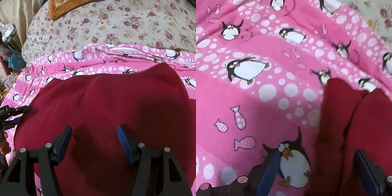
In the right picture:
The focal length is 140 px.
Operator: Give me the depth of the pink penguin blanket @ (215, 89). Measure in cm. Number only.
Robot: 14
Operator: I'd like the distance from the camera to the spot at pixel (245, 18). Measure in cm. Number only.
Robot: 23
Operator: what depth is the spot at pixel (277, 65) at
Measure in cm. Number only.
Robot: 19
